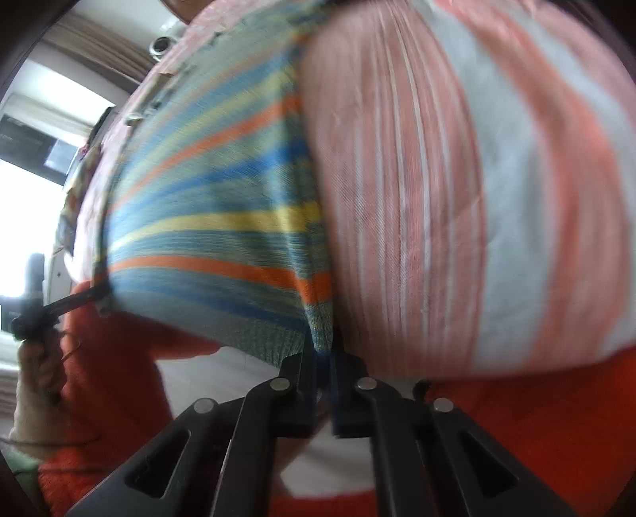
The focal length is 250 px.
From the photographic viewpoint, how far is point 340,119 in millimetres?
87

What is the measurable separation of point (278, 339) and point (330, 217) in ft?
0.202

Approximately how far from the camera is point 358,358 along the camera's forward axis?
91mm

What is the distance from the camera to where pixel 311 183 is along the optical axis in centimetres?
9.3

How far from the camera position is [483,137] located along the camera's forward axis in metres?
0.061

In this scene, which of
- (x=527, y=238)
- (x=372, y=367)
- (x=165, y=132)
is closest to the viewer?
(x=527, y=238)

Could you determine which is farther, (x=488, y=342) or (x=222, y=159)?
(x=222, y=159)

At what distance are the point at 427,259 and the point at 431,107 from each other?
0.058m

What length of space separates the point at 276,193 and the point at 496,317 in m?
0.095

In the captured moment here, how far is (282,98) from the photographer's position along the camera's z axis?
0.320 feet

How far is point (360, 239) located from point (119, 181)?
0.306 m

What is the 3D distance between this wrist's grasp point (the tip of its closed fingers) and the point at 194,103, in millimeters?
192

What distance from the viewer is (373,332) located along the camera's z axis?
92mm

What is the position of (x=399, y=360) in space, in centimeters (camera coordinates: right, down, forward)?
(3.2, 3.5, 9.1)

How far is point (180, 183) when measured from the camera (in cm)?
12.6

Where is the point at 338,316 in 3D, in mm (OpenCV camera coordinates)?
(7, 18, 99)

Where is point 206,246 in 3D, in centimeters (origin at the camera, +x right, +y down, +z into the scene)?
(-5.8, -1.3, 11.4)

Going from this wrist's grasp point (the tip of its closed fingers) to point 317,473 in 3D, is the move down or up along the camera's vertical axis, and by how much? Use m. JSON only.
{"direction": "down", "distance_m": 0.577}

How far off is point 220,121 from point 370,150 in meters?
0.097

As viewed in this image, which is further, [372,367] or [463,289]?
[372,367]

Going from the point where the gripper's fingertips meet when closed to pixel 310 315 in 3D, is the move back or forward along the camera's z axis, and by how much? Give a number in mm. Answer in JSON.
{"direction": "back", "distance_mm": 35}

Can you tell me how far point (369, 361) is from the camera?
0.324ft

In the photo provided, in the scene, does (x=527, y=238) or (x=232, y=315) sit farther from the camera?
(x=232, y=315)

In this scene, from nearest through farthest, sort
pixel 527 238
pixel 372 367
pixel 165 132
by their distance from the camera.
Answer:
pixel 527 238
pixel 372 367
pixel 165 132

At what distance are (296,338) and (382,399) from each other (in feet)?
0.171

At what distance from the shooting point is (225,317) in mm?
120

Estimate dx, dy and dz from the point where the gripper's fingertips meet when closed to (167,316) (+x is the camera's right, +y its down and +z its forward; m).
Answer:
(-0.103, -0.008, 0.010)
